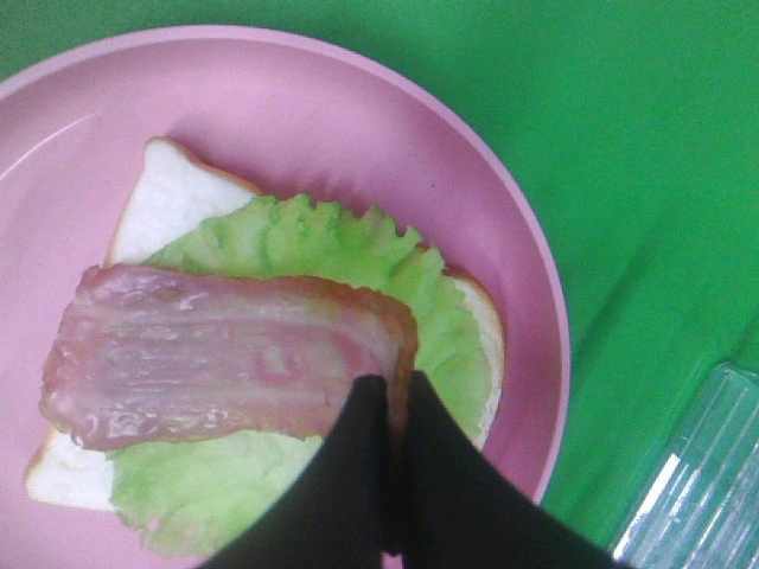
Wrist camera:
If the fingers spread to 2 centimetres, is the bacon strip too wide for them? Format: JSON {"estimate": true}
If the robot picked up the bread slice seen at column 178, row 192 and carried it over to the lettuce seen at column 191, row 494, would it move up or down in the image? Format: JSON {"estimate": "down"}
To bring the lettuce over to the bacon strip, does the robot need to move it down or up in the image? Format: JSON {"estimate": "up"}
